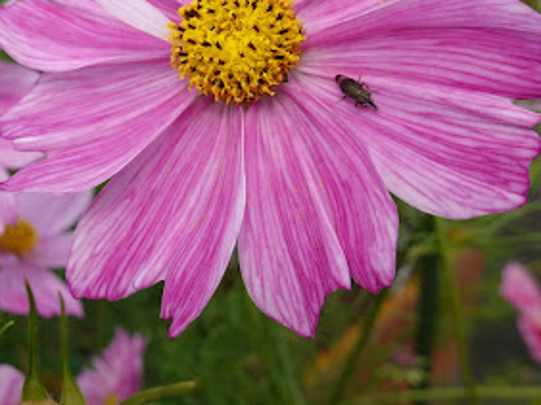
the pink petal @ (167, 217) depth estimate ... 13.3 cm
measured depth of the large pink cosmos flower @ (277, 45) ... 14.1 cm
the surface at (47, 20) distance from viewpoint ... 13.6 cm
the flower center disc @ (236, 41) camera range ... 13.4 cm
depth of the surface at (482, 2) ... 11.8 cm
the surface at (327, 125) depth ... 13.7 cm
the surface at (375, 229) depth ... 12.3 cm
